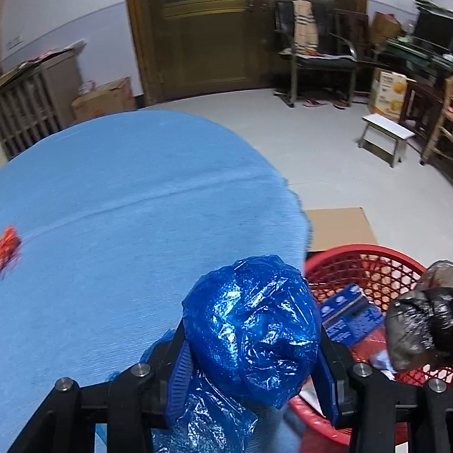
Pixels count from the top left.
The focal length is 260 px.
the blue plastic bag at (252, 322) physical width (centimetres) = 5.0
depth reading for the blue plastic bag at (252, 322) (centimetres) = 9.3
